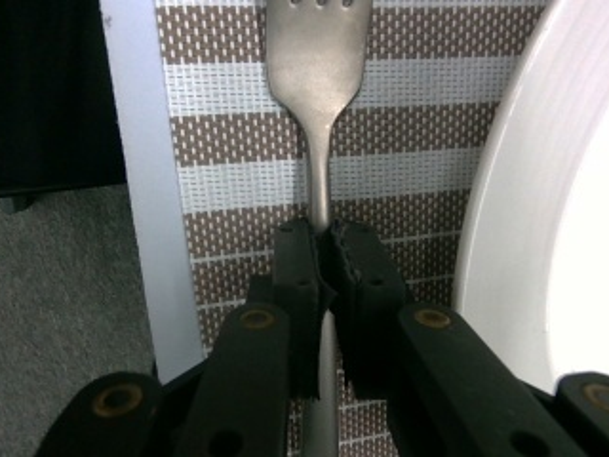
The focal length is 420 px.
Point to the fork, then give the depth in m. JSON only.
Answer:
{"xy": [316, 67], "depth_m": 0.077}

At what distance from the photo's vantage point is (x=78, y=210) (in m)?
0.659

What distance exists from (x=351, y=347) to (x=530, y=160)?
0.157ft

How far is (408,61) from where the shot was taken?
101 mm

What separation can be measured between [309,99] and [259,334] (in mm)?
44

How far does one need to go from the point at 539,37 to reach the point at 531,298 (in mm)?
52

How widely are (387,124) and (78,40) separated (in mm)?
144

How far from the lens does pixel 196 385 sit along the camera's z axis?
66mm

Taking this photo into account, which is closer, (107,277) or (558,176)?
(558,176)

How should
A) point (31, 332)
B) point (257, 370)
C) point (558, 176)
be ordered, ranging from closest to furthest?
point (257, 370)
point (558, 176)
point (31, 332)

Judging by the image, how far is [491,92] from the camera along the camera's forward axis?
0.108 meters

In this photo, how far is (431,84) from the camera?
0.104m

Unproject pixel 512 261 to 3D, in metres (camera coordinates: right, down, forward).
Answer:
(0.042, 0.007, 0.084)

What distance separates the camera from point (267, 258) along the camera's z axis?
10.6cm

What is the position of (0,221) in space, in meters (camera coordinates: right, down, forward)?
(-0.487, -0.011, 0.638)

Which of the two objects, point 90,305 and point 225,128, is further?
point 90,305

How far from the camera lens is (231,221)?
101 millimetres

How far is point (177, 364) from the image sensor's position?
108mm

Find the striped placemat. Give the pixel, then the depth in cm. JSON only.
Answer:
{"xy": [236, 141], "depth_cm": 9.6}
